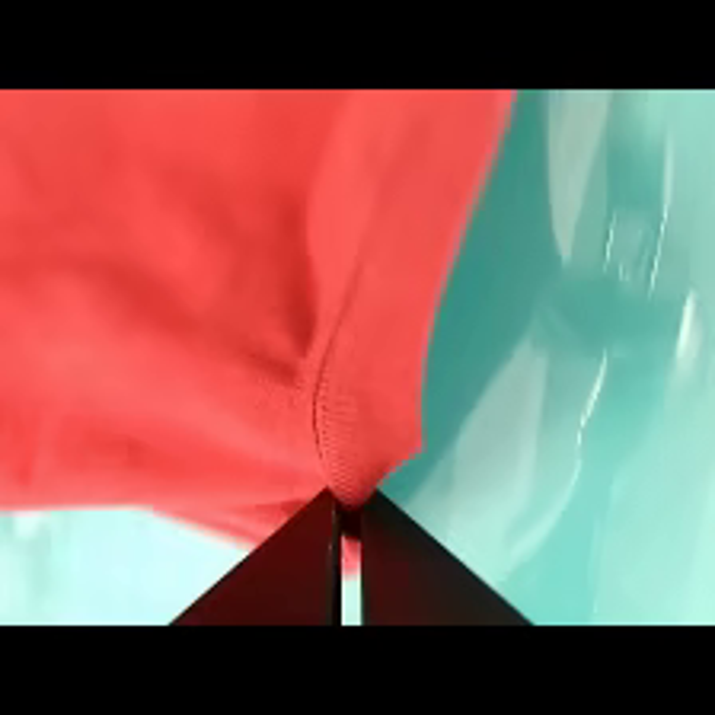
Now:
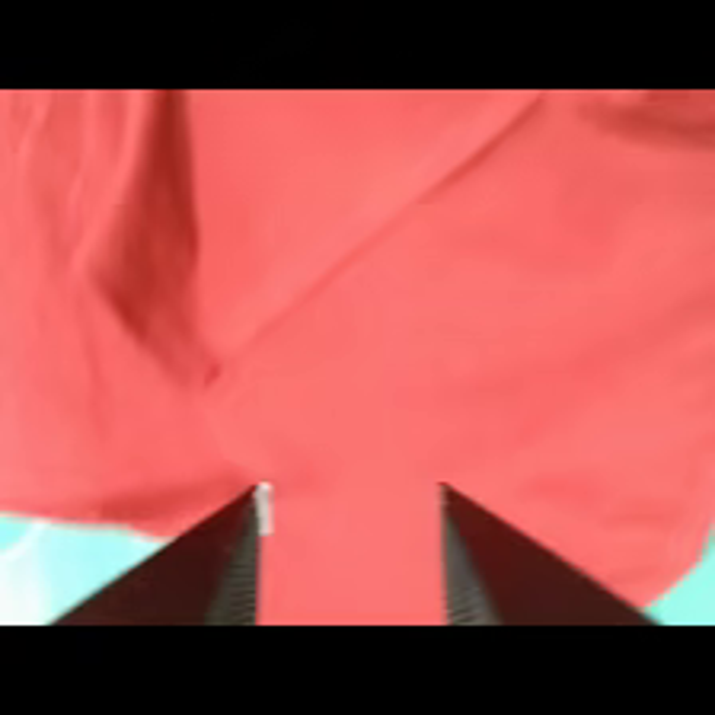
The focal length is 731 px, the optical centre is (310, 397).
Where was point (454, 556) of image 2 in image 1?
on the gripper
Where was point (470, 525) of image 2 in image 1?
on the gripper
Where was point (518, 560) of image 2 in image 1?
on the gripper
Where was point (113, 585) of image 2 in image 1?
on the gripper
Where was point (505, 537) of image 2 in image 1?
on the gripper
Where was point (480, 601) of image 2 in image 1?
on the gripper
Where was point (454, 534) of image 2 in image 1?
on the gripper
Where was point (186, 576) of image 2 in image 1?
on the gripper
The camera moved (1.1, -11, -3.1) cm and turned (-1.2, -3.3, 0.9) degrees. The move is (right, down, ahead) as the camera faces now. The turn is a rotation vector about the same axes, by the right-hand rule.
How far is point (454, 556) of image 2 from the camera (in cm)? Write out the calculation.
In image 1: it moves with the camera, so can't triangulate
Estimated depth ≈ 14.5 cm
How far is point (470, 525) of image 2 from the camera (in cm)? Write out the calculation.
In image 1: it moves with the camera, so can't triangulate
Estimated depth ≈ 13.9 cm
